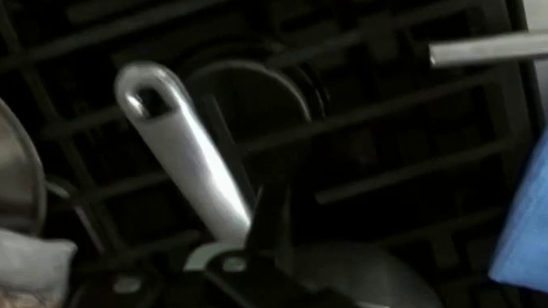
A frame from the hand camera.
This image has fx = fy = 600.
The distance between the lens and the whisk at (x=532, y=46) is 13.2 in.
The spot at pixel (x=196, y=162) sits 11.5 in from the camera.
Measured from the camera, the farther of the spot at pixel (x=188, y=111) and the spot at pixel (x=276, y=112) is the spot at pixel (x=276, y=112).
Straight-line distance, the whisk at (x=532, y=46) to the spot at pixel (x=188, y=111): 8.0 in.
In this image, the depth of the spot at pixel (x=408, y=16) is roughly 14.3 in.
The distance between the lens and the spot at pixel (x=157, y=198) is 17.3 in.
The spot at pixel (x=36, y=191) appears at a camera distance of 16.7 in.
